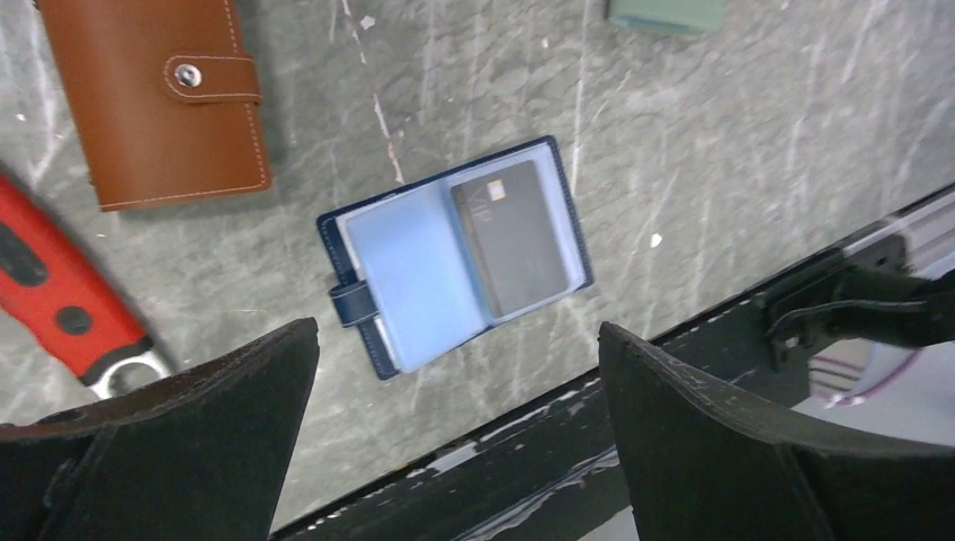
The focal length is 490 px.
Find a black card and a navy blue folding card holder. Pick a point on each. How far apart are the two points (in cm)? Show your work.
Black card: at (499, 200), depth ≈ 28.8 cm
Navy blue folding card holder: at (458, 250), depth ≈ 28.6 cm
Difference across the image ≈ 3.8 cm
Depth difference = 28.8 − 28.6 = 0.2 cm
Total distance = √(difference across the image² + depth difference²) = √(3.8² + 0.2²) = 3.8 cm
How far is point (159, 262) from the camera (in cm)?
24.0
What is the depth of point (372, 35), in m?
0.27
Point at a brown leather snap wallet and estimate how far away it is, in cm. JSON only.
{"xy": [153, 62], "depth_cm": 20.5}
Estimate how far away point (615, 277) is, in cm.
35.3
